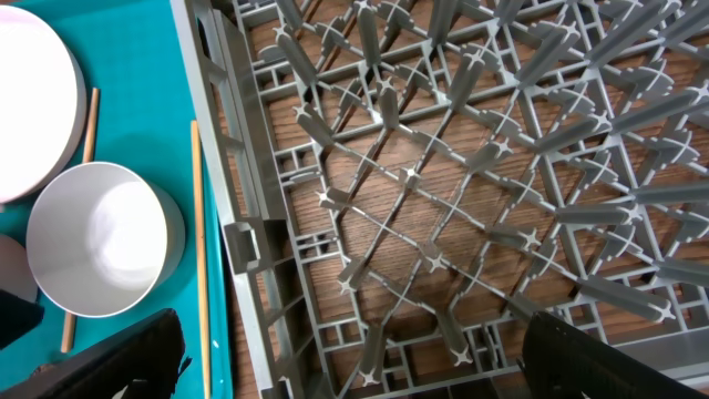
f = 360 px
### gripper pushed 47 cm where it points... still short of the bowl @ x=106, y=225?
no

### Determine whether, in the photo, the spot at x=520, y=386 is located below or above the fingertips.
below

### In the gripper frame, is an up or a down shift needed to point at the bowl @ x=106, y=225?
down

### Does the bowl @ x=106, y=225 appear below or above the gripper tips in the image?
above

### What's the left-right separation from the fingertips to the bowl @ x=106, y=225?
21.7 cm left

